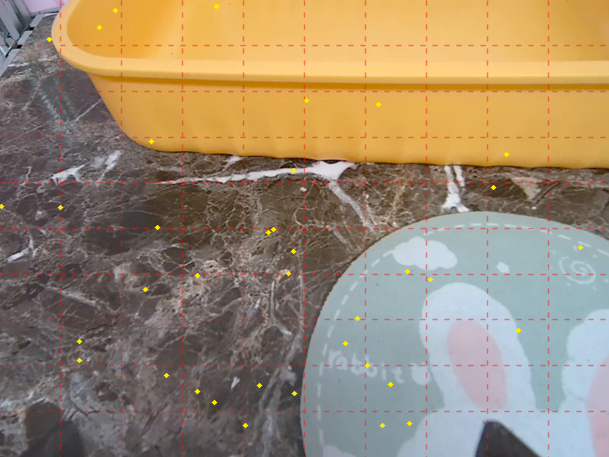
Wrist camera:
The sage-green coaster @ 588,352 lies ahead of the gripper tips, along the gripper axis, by 59 mm.
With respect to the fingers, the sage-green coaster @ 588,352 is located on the right.
